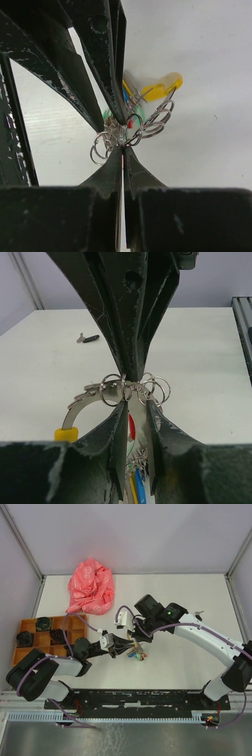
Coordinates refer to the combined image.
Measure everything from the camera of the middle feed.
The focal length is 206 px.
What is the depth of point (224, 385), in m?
0.382
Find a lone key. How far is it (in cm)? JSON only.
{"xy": [90, 338], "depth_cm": 55.0}
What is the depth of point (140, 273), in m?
0.083
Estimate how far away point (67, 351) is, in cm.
52.7
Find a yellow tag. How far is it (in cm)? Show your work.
Location: (66, 434)
Edge pixels: (54, 435), (78, 435)
Size in pixels = 78 - 54 = 24 px
Real size ≈ 1.6 cm
Distance = focal length · real size / size in pixels = 206 · 1.6 / 24 = 13.7 cm
